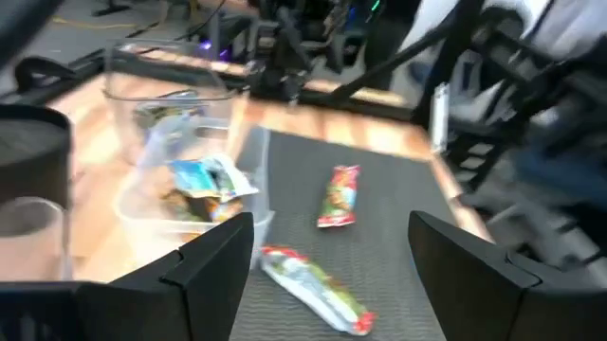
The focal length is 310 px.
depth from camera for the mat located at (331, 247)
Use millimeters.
Roughly 383 millimeters.
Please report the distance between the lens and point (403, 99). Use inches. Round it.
Roughly 33 inches.
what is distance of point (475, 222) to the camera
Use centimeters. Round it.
Roughly 48 centimeters.
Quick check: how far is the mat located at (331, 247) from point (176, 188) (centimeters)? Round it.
Roughly 21 centimeters.
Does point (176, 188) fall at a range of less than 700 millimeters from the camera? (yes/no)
Yes.
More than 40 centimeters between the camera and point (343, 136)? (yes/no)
Yes.
